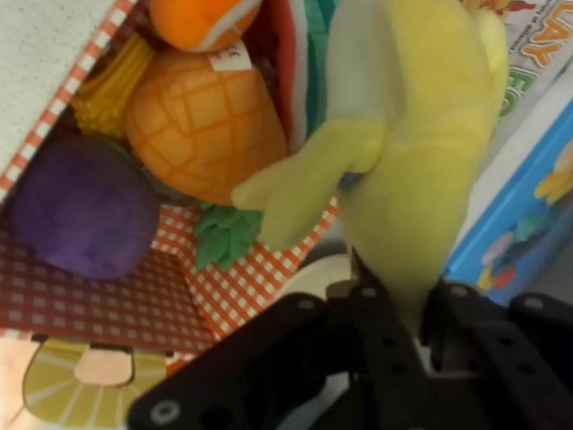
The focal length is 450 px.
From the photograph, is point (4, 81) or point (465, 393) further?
point (4, 81)

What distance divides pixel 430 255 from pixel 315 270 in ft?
1.087

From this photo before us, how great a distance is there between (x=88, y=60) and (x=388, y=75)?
119mm

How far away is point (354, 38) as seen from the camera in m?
0.141

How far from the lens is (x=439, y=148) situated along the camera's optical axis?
12.4cm

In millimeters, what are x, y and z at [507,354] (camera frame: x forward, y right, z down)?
(91, 46, 29)

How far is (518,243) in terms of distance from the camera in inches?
11.74

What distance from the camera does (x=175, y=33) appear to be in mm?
208

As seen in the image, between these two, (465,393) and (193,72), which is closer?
(465,393)

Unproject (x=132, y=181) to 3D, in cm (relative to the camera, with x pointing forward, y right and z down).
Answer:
(25.0, -8.5, -1.9)

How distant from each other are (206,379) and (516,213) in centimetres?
24.0

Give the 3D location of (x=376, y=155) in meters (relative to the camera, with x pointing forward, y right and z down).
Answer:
(0.134, 0.027, -0.018)

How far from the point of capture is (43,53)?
0.835ft

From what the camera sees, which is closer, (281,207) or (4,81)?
(281,207)

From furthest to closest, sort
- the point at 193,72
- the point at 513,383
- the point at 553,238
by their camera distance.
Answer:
the point at 553,238 → the point at 193,72 → the point at 513,383

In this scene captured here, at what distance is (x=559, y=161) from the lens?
0.876 feet

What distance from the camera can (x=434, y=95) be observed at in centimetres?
12.4

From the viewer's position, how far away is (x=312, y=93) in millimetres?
254

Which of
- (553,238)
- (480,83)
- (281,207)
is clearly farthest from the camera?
(553,238)

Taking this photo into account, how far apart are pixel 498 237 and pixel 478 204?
0.031 meters

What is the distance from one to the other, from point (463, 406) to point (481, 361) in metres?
0.012

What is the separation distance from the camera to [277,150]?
25.9 centimetres

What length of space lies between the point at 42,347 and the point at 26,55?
0.157m
